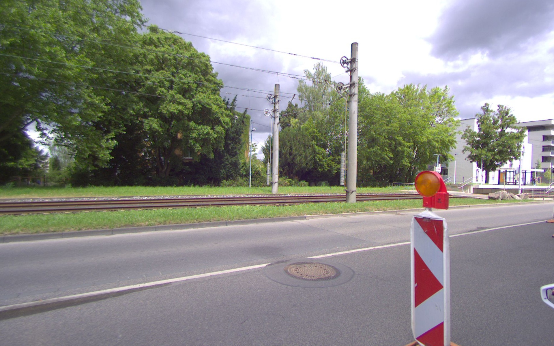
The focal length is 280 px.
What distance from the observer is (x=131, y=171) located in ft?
99.7

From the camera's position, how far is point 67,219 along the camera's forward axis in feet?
23.3

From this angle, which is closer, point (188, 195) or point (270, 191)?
point (188, 195)

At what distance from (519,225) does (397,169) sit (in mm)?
43949

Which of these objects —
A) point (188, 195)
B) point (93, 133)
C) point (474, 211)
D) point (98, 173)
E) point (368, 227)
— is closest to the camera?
point (368, 227)

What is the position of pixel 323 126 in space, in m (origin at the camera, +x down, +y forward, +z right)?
(-7.18, 43.97, 6.94)

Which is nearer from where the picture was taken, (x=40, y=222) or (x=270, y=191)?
(x=40, y=222)

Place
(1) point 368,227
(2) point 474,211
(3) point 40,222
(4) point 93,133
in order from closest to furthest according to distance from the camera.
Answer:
1. (3) point 40,222
2. (1) point 368,227
3. (2) point 474,211
4. (4) point 93,133

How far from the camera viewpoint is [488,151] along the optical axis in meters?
45.9

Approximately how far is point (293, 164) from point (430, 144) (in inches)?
915

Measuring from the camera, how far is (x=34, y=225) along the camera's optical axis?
6612mm

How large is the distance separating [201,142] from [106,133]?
8.21 m

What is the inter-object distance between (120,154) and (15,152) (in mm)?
8301

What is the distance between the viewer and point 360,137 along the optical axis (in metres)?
41.9

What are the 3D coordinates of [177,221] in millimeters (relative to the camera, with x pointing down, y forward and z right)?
(1268, 8014, -2863)

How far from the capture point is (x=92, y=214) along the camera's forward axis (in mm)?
7716

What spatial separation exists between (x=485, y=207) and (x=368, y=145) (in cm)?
2907

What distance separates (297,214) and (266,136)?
31.7 metres

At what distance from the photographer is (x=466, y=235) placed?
294 inches

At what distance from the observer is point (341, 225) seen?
855 cm

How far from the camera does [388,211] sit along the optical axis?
1229 centimetres

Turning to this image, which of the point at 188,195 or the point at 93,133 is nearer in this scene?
the point at 188,195

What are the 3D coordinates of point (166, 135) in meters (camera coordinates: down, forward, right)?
(-3.66, 27.26, -10.81)
